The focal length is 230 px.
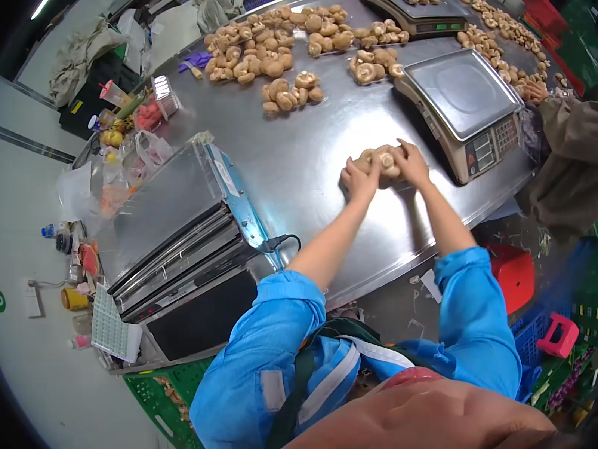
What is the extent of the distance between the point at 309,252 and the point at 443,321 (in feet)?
0.808

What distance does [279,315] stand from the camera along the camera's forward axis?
11.09 inches

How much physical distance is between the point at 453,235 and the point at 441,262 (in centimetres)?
5.9

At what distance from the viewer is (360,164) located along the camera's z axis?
1.577ft

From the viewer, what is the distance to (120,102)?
2.314ft

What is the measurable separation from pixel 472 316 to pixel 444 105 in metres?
0.483

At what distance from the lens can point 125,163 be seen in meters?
0.713

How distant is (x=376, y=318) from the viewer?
1323 millimetres

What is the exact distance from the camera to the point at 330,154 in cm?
57.7

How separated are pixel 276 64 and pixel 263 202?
424 millimetres

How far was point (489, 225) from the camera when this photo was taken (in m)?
1.256

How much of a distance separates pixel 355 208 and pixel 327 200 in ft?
0.499

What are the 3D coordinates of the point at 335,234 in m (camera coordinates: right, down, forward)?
(0.060, 0.018, 0.380)

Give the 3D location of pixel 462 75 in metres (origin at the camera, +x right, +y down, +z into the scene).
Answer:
(0.455, -0.425, 0.423)

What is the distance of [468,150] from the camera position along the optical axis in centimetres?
44.5

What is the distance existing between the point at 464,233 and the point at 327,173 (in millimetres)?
355

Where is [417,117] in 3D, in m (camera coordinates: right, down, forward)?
(0.338, -0.311, 0.548)

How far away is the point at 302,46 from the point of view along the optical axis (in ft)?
2.054
